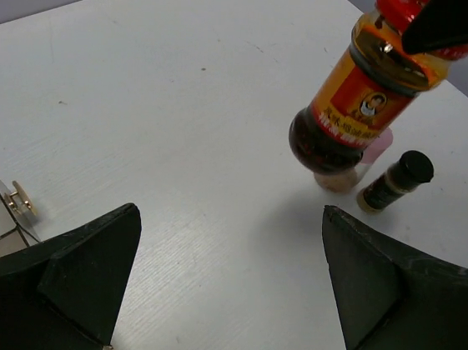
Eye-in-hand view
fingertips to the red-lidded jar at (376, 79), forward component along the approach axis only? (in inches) 3.6in
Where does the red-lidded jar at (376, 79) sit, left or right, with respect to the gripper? right
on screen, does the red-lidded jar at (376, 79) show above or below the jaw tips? above
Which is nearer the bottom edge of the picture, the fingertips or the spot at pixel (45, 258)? the spot at pixel (45, 258)
